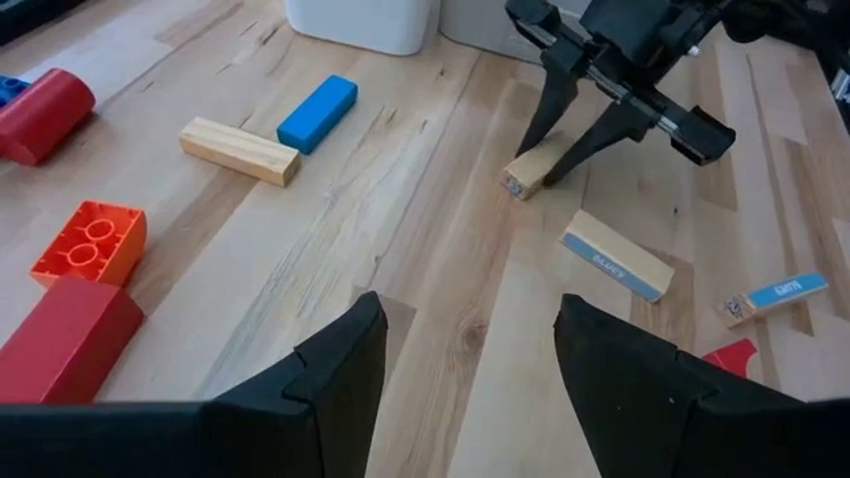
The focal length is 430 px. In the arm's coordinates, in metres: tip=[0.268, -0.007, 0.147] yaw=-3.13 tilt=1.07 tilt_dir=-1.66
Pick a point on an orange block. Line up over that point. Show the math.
Orange block: at (96, 250)
Spot straight below the gripper: (397, 457)
Error right in the image ~ -0.166 m
Error up in the image ~ 0.084 m
Image right, in the arm's axes = (cos(yaw), sin(yaw)) = (cos(-3.13), sin(-3.13)) = (-1.000, -0.012)
Image up, in the arm's axes = (-sin(yaw), cos(yaw)) = (0.012, -1.000)
Move = error right * image right + error up * image up = -0.166 * (-1.000, -0.012) + 0.084 * (0.012, -1.000) = (0.167, -0.082) m
Goal = tip + move = (0.268, -0.007) + (0.167, -0.082) = (0.435, -0.089) m
Distance to move = sqrt(0.167**2 + (-0.082)**2) = 0.186 m
Lined up already (within 0.02 m)? 0.186 >= 0.02, so no
